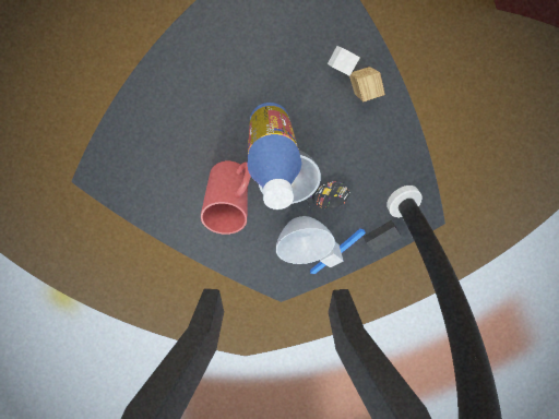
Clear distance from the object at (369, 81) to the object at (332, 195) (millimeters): 176
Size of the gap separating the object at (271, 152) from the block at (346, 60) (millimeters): 100
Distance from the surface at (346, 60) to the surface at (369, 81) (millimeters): 45
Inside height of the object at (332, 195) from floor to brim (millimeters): 9
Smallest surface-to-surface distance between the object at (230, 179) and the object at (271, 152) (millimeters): 32
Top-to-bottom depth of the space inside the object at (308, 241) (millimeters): 59
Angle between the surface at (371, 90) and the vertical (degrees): 90
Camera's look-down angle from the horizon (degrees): 45
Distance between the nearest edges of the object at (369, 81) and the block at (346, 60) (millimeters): 7
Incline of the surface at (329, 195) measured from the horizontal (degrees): 0
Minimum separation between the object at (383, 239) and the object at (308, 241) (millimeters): 121
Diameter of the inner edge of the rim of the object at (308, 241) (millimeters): 128
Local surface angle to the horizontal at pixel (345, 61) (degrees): 0
